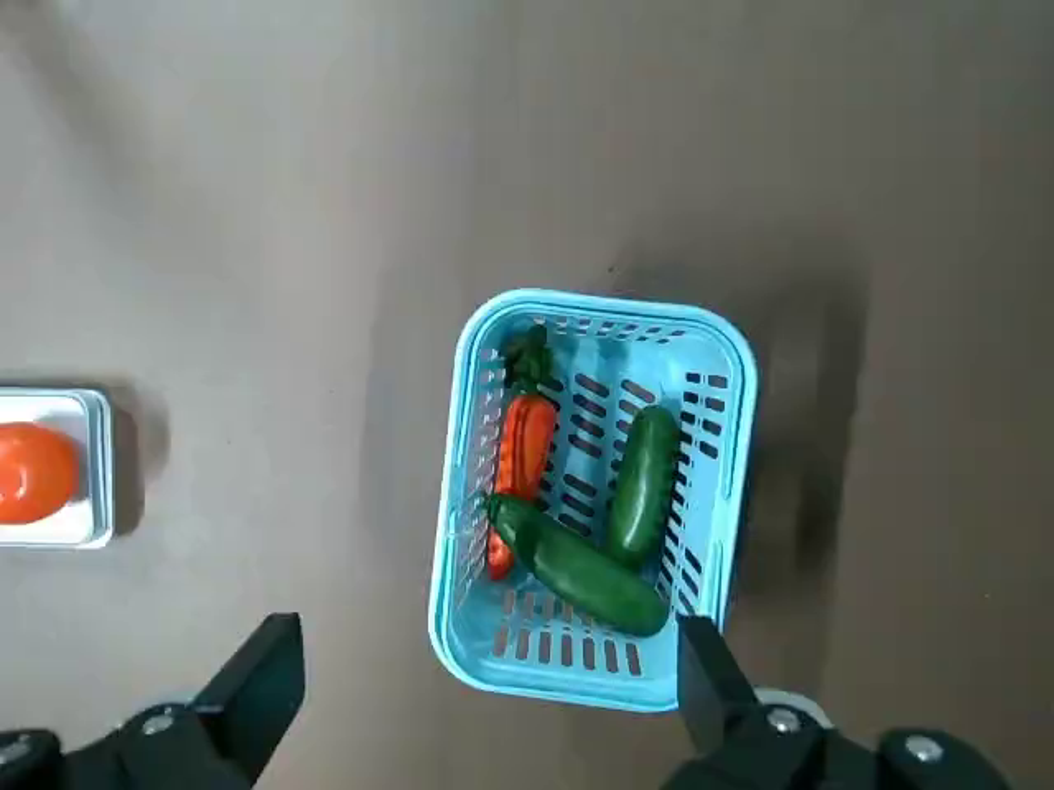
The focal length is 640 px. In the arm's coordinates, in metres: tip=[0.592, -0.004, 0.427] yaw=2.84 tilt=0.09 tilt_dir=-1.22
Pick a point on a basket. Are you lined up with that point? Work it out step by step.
Basket: at (601, 310)
Spot straight below the gripper: (546, 441)
Offset right in the image: about 0.040 m
Offset up in the image: about 0.099 m
Image right, in the arm's axes = (cos(yaw), sin(yaw)) = (cos(2.84), sin(2.84)) = (-0.955, 0.297)
Image up, in the arm's axes = (-sin(yaw), cos(yaw)) = (-0.297, -0.955)
Move = offset right * image right + offset up * image up = 0.040 * (-0.955, 0.297) + 0.099 * (-0.297, -0.955) = (-0.068, -0.083) m
Target = tip + move = (0.592, -0.004) + (-0.068, -0.083) = (0.524, -0.087) m
Length of the move = sqrt((-0.068)^2 + (-0.083)^2) = 0.107 m
Lined up (within 0.02 m)? 0.107 >= 0.02, so no
